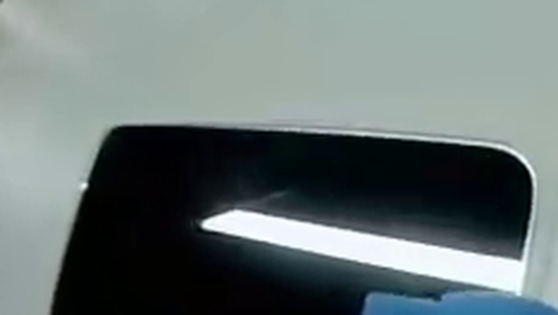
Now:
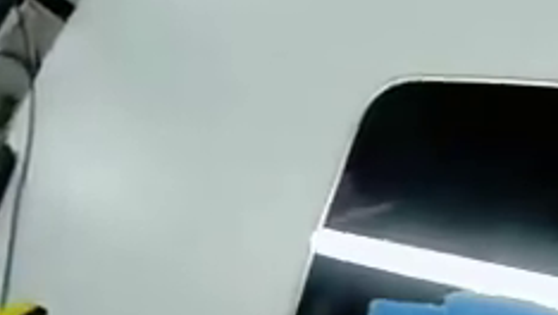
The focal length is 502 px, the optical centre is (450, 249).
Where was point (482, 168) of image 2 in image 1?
[135, 187]
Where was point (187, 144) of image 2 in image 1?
[24, 170]
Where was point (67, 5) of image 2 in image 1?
out of view
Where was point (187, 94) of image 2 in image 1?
[28, 129]
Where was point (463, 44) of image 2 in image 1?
[154, 90]
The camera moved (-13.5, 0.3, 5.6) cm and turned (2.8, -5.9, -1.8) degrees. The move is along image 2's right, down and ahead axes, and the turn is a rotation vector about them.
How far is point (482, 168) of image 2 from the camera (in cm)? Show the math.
In image 1: (135, 187)
Lens distortion: too large to triangulate
Estimated depth ≈ 15.9 cm
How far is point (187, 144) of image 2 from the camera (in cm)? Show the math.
In image 1: (24, 170)
Lens distortion: too large to triangulate
Estimated depth ≈ 23.2 cm
